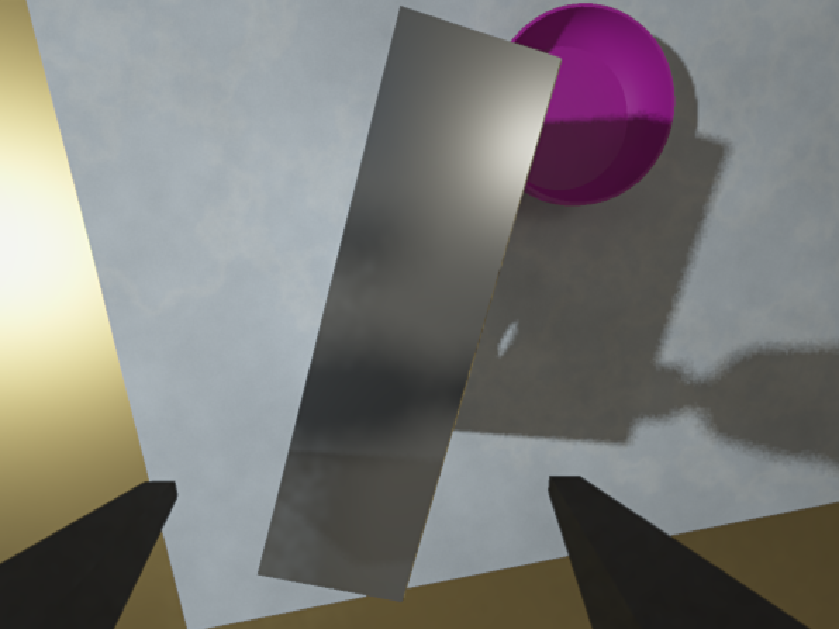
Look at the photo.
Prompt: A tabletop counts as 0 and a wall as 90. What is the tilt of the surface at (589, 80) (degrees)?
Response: approx. 0 degrees

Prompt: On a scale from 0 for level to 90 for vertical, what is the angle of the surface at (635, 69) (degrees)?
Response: approx. 65 degrees

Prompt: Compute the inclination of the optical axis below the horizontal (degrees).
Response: approx. 79 degrees

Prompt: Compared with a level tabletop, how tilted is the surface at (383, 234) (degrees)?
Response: approx. 0 degrees

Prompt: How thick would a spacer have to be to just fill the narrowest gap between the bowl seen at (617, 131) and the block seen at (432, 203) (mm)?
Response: approx. 13 mm

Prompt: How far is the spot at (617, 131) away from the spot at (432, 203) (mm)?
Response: approx. 188 mm

